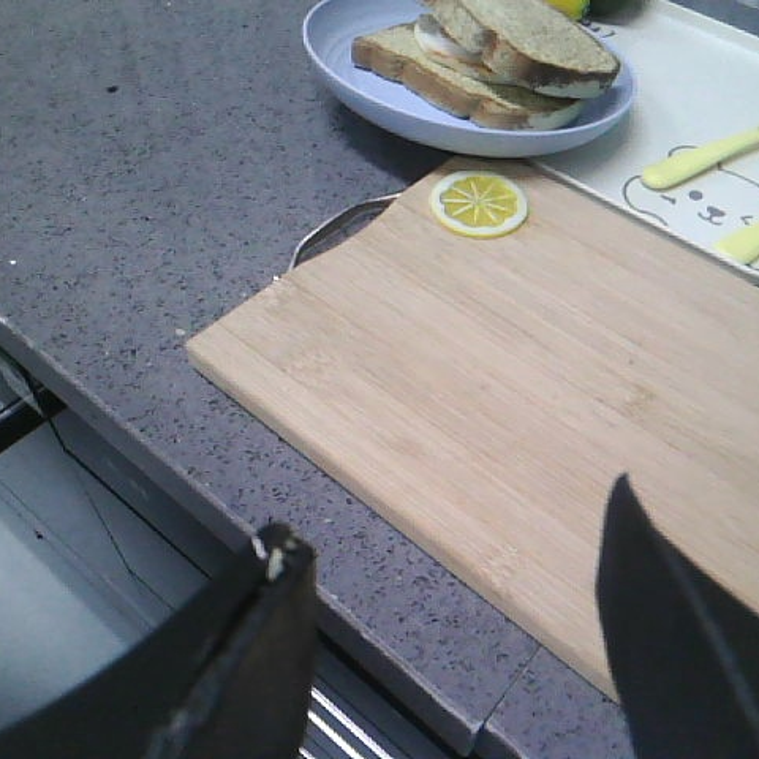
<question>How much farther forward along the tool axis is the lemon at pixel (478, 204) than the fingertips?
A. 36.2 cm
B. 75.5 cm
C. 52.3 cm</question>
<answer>A</answer>
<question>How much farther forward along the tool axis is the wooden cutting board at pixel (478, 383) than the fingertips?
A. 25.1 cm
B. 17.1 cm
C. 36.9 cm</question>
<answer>A</answer>
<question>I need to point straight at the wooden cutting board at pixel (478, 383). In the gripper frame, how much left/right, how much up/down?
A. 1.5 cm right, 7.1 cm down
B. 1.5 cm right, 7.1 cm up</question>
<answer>A</answer>
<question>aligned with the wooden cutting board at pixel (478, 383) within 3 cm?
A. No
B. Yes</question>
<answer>A</answer>
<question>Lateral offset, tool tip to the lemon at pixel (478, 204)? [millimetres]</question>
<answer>19 mm right</answer>
